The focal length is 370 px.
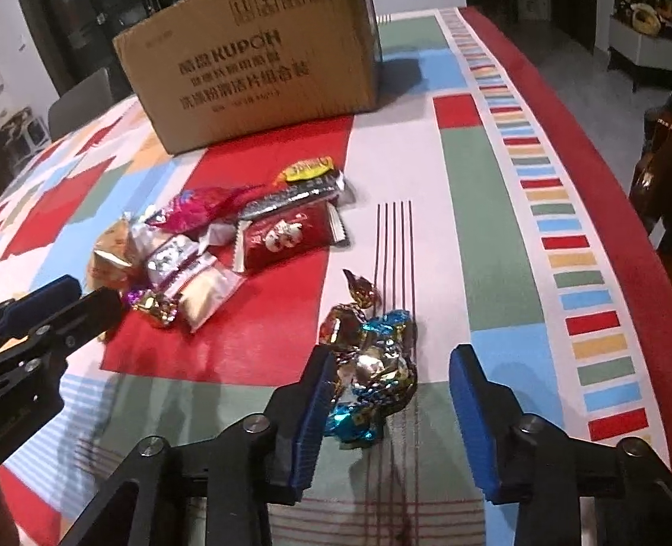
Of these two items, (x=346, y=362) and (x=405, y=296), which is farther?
(x=405, y=296)

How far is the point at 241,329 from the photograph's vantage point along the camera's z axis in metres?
0.191

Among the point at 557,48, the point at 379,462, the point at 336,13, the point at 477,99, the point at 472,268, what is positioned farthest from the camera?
the point at 557,48

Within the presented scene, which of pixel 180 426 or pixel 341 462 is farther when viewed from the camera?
pixel 180 426

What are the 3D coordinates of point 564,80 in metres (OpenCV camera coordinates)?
(1.300, -1.132, 1.609)

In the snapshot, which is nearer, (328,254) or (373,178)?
(328,254)

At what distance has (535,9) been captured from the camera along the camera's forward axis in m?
2.302

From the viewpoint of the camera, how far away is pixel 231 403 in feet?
0.540

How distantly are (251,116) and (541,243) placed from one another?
0.272 m

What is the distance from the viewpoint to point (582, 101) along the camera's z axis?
4.700 feet

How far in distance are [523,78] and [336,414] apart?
32.9 centimetres

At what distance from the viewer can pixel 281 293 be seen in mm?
199

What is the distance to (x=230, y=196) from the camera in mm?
228

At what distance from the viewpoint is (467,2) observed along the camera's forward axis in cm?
105.0

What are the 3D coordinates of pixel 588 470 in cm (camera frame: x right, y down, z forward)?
(5.5, 4.7, 5.9)

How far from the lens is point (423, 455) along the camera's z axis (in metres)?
0.126

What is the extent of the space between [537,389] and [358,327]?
80 mm

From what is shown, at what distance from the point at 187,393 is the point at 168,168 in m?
0.267

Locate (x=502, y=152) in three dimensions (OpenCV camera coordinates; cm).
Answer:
(11.1, -8.2, 22.0)

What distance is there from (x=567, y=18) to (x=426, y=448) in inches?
132.27

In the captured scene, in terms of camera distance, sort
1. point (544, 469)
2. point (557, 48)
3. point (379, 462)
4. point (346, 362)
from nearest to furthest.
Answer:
point (544, 469) → point (379, 462) → point (346, 362) → point (557, 48)

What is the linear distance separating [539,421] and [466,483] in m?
0.060

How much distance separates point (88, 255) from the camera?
0.981ft
